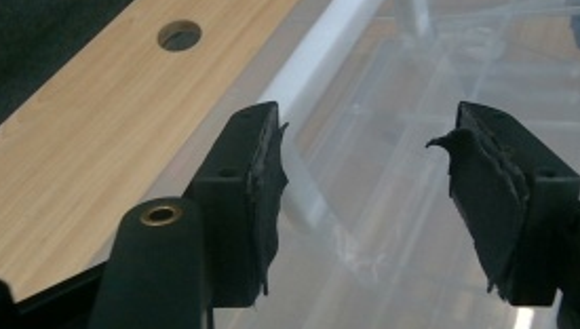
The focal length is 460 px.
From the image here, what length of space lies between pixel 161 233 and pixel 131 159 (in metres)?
0.397

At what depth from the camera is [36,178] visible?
445mm

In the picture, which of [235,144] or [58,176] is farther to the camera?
[58,176]

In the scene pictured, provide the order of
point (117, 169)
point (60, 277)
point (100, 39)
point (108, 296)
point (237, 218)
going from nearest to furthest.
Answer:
point (108, 296) < point (237, 218) < point (60, 277) < point (117, 169) < point (100, 39)

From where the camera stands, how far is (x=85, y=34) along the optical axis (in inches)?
58.63

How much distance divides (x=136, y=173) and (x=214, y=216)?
0.379 meters

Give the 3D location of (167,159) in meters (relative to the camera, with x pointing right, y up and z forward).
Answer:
(-0.113, 0.006, 0.442)

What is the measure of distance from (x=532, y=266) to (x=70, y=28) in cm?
166.7

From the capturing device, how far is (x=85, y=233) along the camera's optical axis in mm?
414

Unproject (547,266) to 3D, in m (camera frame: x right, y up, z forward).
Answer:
(0.046, -0.018, 0.078)

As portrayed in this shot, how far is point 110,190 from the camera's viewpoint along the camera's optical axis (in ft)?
1.415

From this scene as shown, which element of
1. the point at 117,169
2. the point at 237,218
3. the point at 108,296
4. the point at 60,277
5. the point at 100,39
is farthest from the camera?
the point at 100,39

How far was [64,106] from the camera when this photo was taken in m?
0.485

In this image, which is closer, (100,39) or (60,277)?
(60,277)

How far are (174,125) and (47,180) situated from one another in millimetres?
122

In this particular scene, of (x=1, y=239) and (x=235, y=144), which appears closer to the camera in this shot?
(x=235, y=144)

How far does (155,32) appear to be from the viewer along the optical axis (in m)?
0.529

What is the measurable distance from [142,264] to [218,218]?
0.061ft

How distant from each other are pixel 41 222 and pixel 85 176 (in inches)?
2.07

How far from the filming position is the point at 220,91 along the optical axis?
0.478 m

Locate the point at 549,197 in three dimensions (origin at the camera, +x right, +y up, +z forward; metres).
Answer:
(0.044, -0.006, 0.073)

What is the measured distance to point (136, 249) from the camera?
0.222ft

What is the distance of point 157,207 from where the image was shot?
7.7cm
